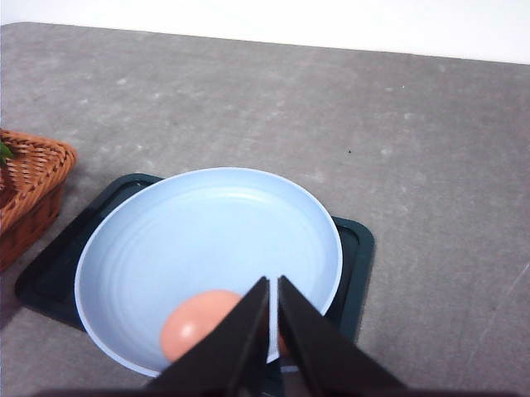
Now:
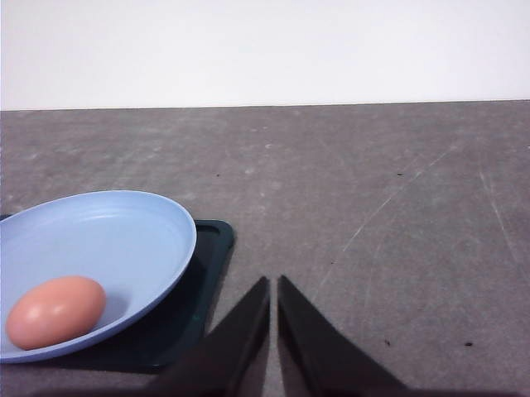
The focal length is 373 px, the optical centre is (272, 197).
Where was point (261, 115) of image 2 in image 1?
[397, 67]
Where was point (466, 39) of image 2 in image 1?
out of view
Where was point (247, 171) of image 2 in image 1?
[383, 151]
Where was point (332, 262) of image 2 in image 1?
[494, 307]
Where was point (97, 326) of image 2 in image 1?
hidden
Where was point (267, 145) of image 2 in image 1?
[406, 115]
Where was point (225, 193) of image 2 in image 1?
[360, 179]
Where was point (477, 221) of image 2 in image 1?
out of view
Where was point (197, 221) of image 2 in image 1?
[332, 217]
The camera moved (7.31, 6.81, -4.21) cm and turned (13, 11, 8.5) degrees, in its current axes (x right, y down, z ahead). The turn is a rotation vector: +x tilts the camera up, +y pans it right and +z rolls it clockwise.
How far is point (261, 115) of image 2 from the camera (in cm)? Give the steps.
Match in image 1: (397, 67)
Lens distortion: small
Corrected for the turn = (397, 67) rotated by (-13, -11, -8.5) degrees = (304, 149)
Shift in x = 304 - 261 = 43 px
Pixels from centre = 304 - 272 = 32 px
Depth = (focal length × move right - pixels from centre × move ahead) / shift = (373 × 7.31 - 32 × (-4.21)) / 43 = (2726.63 - (-134.72)) / 43 = 2861.35 / 43 = 66.5 cm
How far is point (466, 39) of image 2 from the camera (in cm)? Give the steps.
Match in image 1: out of view, so can't triangulate
Depth by eye ≈ 62.9 cm
